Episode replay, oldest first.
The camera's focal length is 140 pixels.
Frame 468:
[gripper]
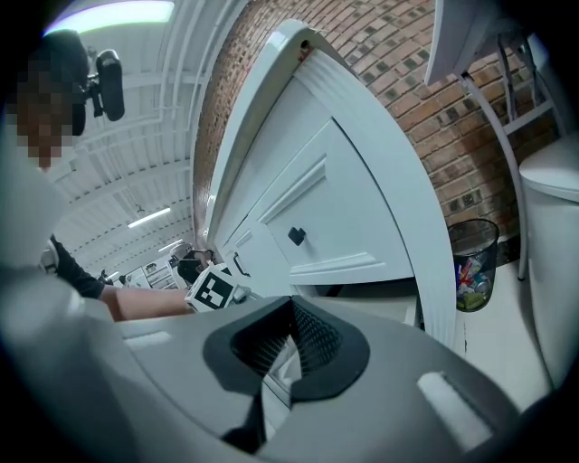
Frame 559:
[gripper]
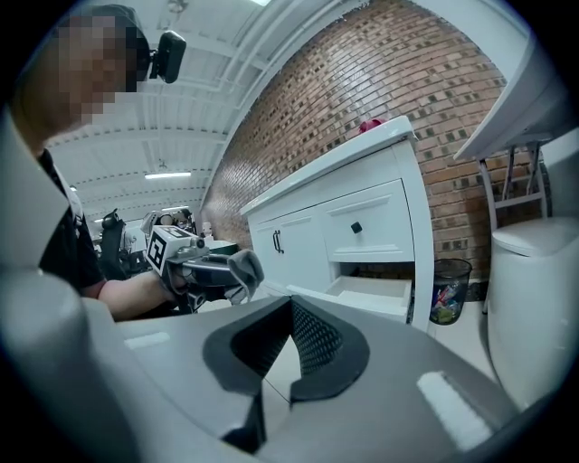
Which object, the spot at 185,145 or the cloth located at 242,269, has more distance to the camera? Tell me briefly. The spot at 185,145 lies farther out.
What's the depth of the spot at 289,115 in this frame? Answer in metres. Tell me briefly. I'd say 1.122 m.
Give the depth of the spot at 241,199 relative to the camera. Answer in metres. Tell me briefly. Around 2.177 m.
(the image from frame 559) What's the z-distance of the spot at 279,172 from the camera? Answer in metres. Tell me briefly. Roughly 1.374 m.
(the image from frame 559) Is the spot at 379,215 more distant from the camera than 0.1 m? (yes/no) yes
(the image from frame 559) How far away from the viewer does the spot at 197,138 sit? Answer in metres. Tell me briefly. The camera is 2.206 m from the spot at 197,138.
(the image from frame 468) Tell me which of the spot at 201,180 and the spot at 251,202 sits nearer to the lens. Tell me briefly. The spot at 251,202, it seems.
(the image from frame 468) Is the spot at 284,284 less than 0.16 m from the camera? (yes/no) no
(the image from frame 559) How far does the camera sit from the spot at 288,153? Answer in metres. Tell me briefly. The spot at 288,153 sits about 1.233 m away.
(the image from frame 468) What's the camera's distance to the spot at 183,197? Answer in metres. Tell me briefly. Around 3.338 m.
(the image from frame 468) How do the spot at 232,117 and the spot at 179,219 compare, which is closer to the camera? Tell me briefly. The spot at 232,117, I think.
